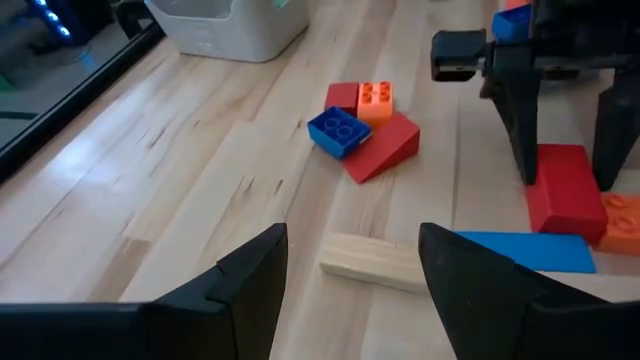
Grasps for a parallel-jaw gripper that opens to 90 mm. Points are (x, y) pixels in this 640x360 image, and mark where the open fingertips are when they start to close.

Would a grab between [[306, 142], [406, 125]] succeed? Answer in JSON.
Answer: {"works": true}

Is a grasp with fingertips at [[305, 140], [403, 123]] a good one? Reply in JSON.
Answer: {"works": true}

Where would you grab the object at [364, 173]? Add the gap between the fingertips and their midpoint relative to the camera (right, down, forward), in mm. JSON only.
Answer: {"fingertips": [[325, 165], [423, 141]], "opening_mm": 85, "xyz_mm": [43, -24, 272]}

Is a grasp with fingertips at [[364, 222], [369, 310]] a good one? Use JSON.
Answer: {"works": true}

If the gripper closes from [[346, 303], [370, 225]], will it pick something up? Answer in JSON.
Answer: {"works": true}

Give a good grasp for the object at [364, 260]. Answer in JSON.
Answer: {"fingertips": [[363, 297], [379, 233]]}

